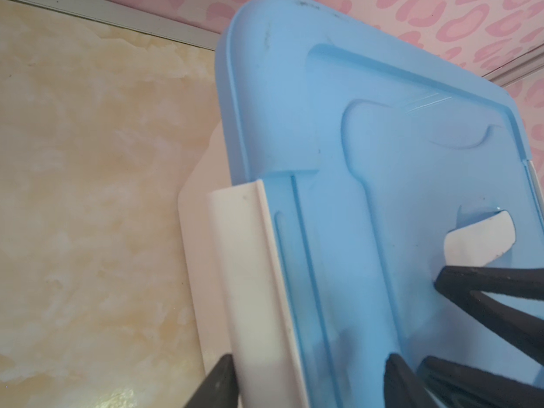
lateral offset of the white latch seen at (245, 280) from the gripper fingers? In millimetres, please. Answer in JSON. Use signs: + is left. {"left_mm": 18}
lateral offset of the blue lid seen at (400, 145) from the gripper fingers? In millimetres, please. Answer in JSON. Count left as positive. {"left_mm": -48}
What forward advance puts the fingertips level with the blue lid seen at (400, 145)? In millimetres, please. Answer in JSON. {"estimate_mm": 84}
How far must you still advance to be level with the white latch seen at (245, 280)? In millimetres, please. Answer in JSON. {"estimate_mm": 6}
